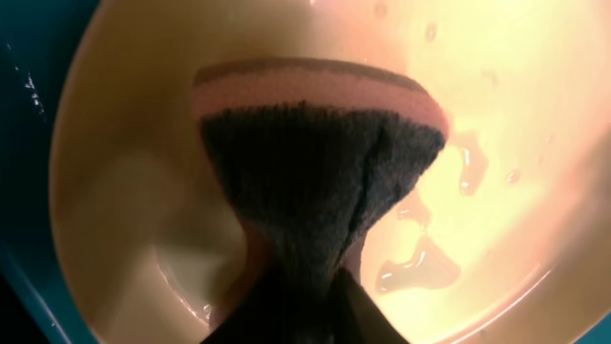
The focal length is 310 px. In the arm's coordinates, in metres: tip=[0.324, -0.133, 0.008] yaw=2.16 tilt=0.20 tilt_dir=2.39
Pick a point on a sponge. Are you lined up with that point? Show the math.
Sponge: at (319, 153)
Spot straight below the gripper: (303, 282)
Offset right in the picture ≈ 0.001 m
Offset up in the picture ≈ 0.046 m
Picture right, in the arm's axes = (cos(yaw), sin(yaw)) = (cos(2.16), sin(2.16)) = (-0.556, 0.831)
Picture up, in the arm's axes = (-sin(yaw), cos(yaw)) = (-0.831, -0.556)
Move = offset right × picture right + offset up × picture up = 0.001 × (-0.556, 0.831) + 0.046 × (-0.831, -0.556) = (-0.039, -0.025) m
Target = tip + move = (0.324, -0.133) + (-0.039, -0.025) = (0.285, -0.158) m
Length of the move = √((-0.039)² + (-0.025)²) = 0.046 m
Lined up (within 0.02 m)? 0.046 ≥ 0.02, so no
